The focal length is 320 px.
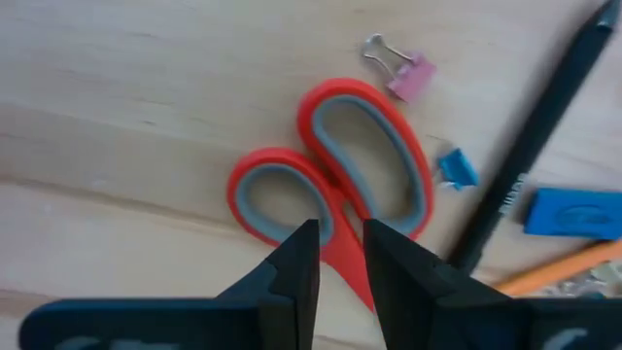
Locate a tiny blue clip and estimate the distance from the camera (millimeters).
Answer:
(457, 170), 128 millimeters

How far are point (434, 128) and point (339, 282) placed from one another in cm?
8.1

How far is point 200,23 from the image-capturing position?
107 mm

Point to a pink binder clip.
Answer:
[402, 67]

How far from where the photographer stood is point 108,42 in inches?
4.25

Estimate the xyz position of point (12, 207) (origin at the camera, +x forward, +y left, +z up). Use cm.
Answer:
(12.8, 12.4, -1.2)

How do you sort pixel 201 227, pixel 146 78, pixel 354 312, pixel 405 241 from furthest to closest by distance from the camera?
pixel 354 312 > pixel 201 227 > pixel 146 78 > pixel 405 241

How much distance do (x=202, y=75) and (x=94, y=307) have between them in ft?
0.31

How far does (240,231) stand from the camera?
13.6 cm

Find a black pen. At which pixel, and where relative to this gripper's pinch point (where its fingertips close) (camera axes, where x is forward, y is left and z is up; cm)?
(529, 166), offset (1.5, -7.6, 2.4)

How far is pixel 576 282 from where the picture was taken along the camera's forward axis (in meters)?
0.15

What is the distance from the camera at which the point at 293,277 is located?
0.07 metres

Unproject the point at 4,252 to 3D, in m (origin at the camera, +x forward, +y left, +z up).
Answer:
(0.135, 0.134, -0.032)

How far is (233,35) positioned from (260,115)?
29 mm

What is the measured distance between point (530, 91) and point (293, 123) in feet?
0.30

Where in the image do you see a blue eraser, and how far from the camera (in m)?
(574, 211), 0.133 m

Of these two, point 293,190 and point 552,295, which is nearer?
point 293,190

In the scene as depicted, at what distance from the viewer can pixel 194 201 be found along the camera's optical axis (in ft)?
0.43

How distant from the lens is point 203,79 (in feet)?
0.37

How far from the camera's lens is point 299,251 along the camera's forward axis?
7.9 centimetres

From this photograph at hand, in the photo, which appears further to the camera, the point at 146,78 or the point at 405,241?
the point at 146,78
